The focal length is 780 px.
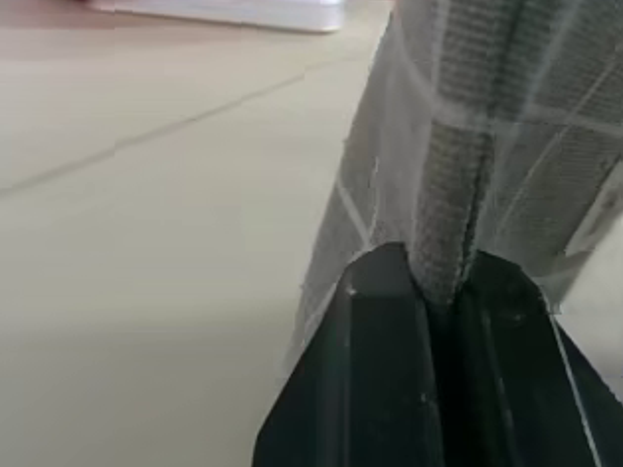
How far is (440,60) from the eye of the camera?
7.3 centimetres

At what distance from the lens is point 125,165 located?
13.81 inches

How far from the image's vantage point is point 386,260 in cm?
7.9

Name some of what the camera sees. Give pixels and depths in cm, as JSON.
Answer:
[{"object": "fabric", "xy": [525, 62], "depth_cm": 7.2}]

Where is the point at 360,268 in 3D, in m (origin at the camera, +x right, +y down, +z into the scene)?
(0.005, 0.003, 0.078)

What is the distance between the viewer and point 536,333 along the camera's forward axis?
6.8 centimetres

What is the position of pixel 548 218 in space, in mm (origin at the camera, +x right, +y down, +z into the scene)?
(36, -2, 118)

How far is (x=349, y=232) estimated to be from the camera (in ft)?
0.43

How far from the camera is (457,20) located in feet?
0.23

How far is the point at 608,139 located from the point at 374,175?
3.3 centimetres

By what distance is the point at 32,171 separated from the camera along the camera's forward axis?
33.8 cm

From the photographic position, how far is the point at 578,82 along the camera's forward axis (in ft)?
0.27
